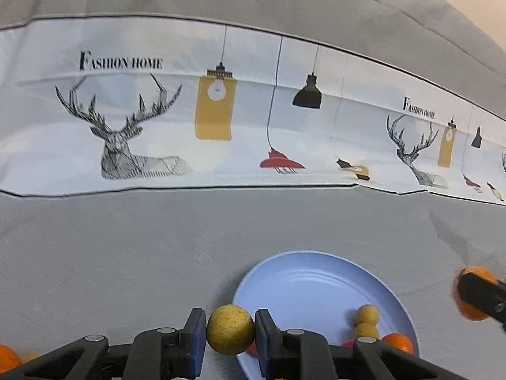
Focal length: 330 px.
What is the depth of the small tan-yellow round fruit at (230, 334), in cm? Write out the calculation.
Real span ≈ 2.2 cm
Opposite edges: (230, 304), (230, 355)
Span in the image = 355 − 304 = 51 px
Distance from the camera = focal length × real span ÷ span in the image = 330 × 2.2 ÷ 51 = 14.2 cm
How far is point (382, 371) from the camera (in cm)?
7.2
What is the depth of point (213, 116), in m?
0.510
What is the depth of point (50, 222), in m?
0.324
